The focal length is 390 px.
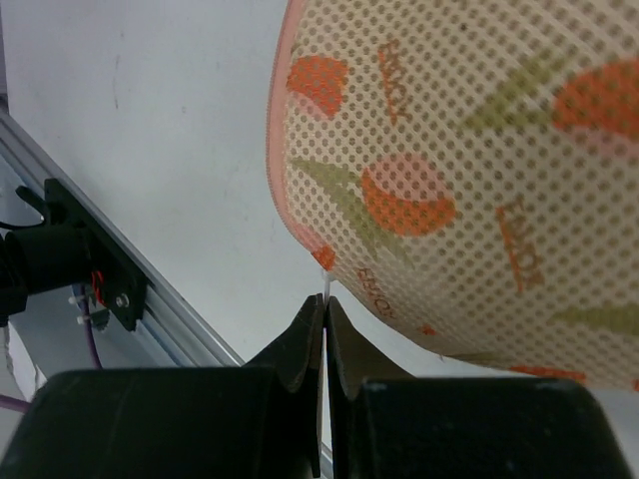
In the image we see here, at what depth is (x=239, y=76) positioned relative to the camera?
0.234m

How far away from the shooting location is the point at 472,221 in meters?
0.100

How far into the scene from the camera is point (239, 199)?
25.9cm

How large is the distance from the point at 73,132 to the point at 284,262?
30.3cm

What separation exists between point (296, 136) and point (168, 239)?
23.4 cm

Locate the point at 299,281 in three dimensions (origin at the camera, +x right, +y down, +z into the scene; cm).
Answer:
(-1.8, 2.2, 24.2)

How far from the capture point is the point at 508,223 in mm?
96

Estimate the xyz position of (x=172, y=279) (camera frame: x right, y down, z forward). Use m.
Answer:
(-0.133, 0.029, 0.336)

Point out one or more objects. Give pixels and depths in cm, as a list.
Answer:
- bag (479, 150): 9.5 cm

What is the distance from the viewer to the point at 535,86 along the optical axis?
8.6 centimetres

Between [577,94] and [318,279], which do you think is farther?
[318,279]

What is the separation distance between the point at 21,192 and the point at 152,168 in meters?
0.224

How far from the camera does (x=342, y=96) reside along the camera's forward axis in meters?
0.116

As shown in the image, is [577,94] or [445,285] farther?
[445,285]

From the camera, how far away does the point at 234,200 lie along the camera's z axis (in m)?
0.262

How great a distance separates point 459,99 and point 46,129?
49.8cm

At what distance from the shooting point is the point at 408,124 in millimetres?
105

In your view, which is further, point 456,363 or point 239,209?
point 239,209
